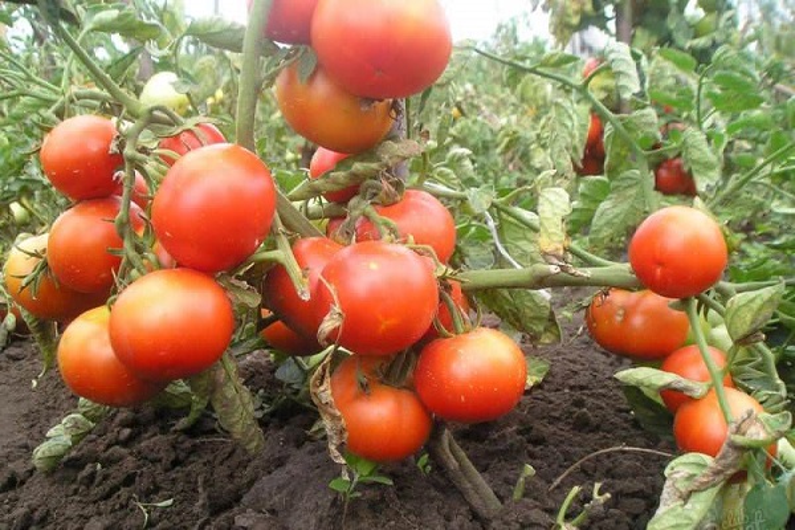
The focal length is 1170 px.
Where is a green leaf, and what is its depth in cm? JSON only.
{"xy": [235, 406], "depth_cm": 72.6}
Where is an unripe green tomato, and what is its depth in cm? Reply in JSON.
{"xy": [164, 93], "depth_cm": 93.1}
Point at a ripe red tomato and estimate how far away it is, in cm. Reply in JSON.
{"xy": [213, 207], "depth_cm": 64.0}
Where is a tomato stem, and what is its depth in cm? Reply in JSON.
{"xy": [708, 358], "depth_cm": 69.2}
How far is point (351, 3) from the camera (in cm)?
62.6
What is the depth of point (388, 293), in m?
0.646
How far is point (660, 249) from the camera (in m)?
0.686
